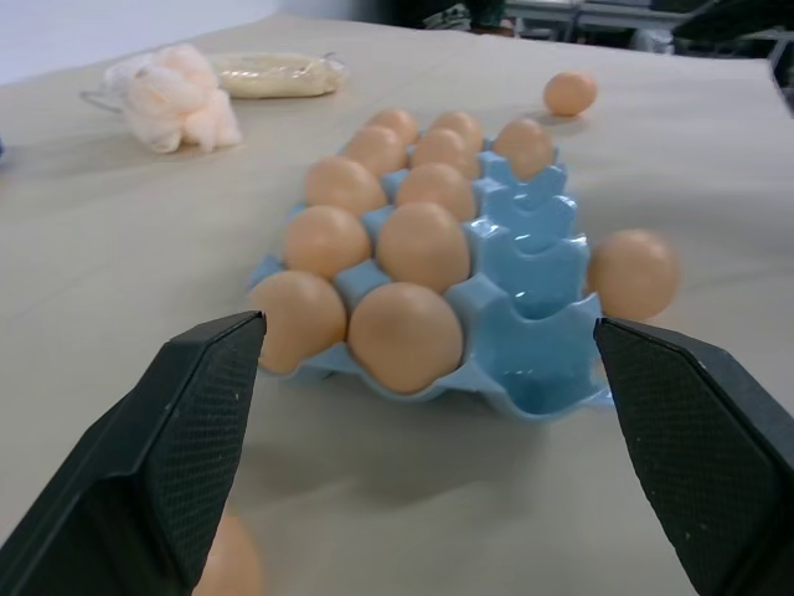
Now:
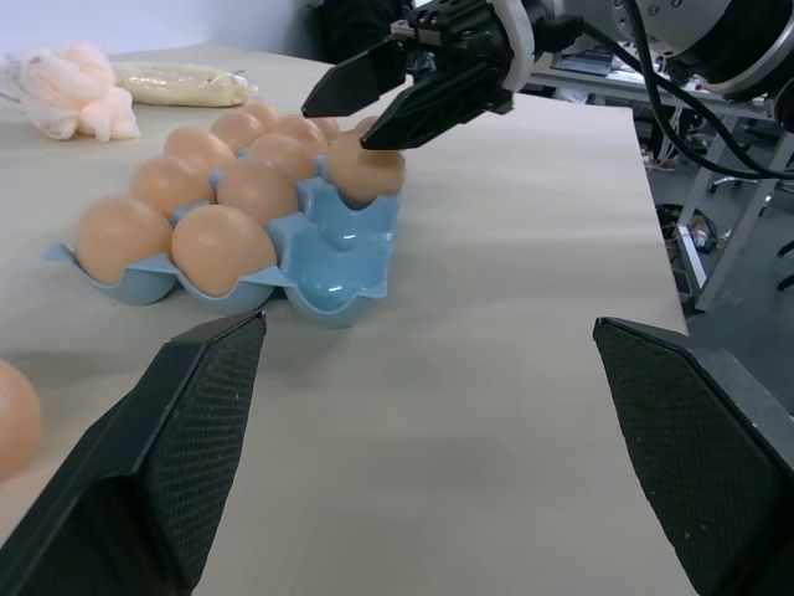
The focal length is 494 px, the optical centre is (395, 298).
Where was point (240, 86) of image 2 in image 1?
[334, 72]
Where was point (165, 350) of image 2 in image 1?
on the gripper
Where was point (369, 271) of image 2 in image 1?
[571, 350]
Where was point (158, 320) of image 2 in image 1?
[325, 403]
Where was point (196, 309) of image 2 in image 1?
[362, 385]
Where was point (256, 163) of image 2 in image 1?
[420, 212]
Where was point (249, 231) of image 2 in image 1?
[441, 316]
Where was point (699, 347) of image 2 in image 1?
on the gripper
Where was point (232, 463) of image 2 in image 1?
on the gripper
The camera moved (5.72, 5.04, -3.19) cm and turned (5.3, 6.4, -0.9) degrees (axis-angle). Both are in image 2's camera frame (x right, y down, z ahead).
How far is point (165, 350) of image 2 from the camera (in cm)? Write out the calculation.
Same point in image 1: it moves with the camera, so can't triangulate
Depth: about 7.7 cm
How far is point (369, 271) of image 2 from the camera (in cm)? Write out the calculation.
Same point in image 1: (571, 350)
Lens distortion: small
Corrected for the turn = (571, 350) rotated by (-5.3, -6.4, 0.9) degrees = (512, 397)
Shift in x = 512 - 369 = 143 px
Pixels from centre = 512 - 395 = 117 px
Depth = (focal length * move right - pixels from centre * move ahead) / shift = (494 * 5.72 - 117 * (-3.19)) / 143 = (2825.68 - (-373.23)) / 143 = 3198.91 / 143 = 22.4 cm
